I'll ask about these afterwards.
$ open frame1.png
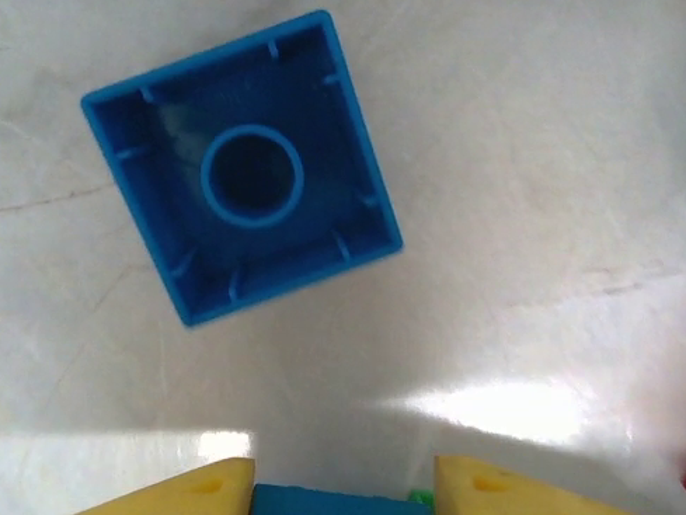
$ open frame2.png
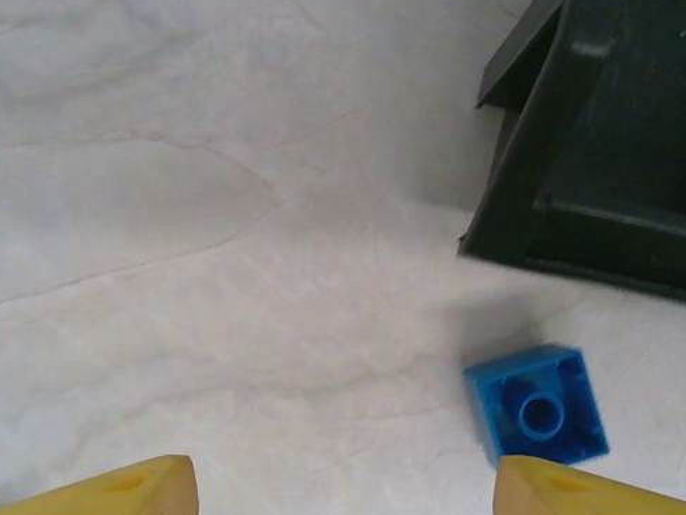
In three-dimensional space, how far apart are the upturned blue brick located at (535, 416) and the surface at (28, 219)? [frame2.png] 171 mm
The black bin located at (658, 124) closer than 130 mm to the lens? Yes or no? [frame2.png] no
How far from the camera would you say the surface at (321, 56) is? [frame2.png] 182 mm
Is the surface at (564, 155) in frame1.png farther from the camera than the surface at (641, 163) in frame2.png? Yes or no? no
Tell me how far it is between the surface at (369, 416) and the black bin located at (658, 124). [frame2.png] 135 mm
